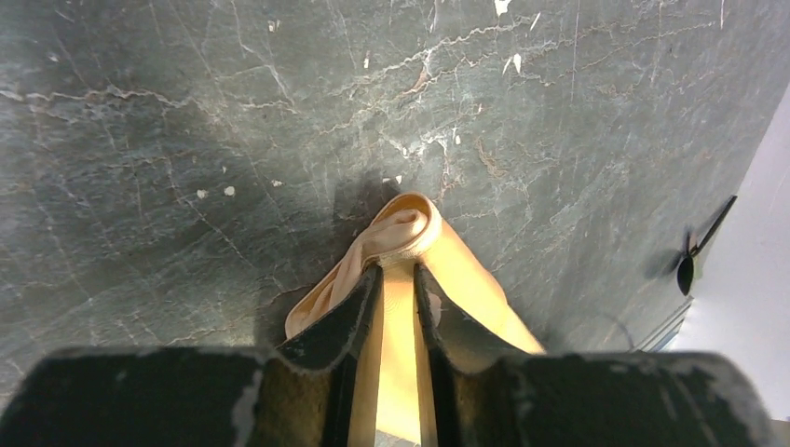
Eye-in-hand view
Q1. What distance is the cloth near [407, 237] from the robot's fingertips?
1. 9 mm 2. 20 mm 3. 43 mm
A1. 2

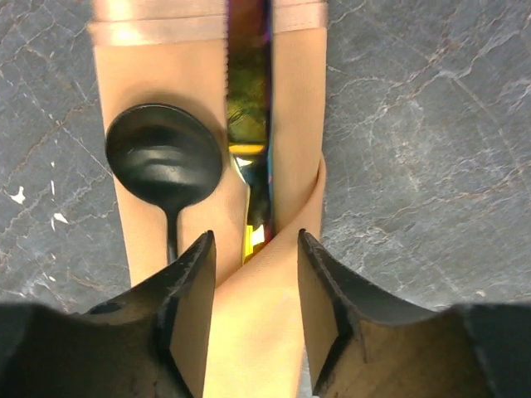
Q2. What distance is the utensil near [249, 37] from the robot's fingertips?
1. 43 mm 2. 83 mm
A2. 2

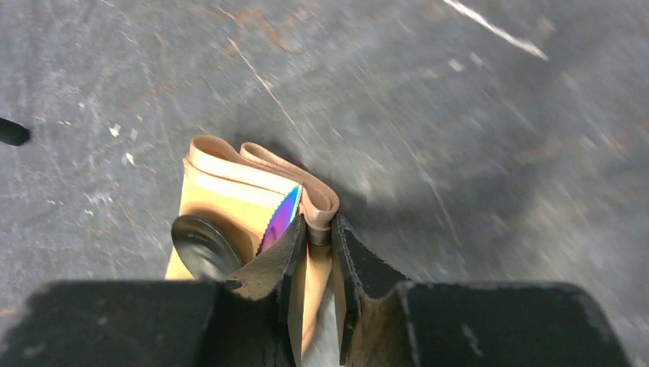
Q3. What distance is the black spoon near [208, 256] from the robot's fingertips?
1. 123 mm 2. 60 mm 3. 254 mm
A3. 2

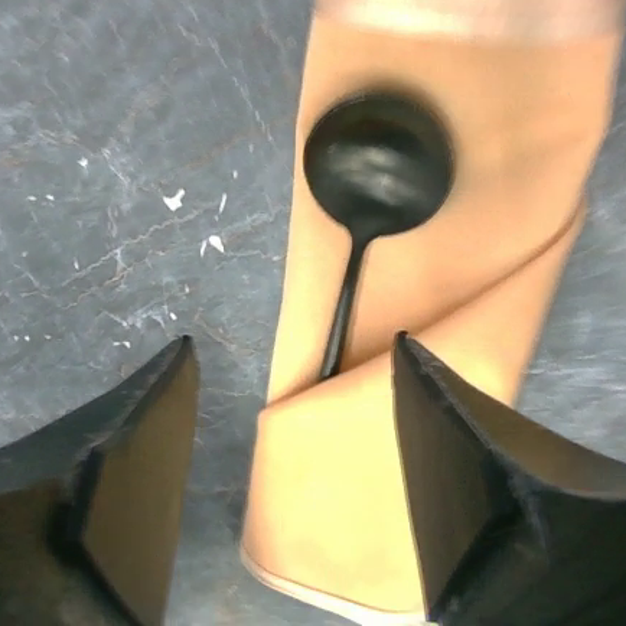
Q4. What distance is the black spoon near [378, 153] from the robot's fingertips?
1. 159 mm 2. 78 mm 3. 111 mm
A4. 2

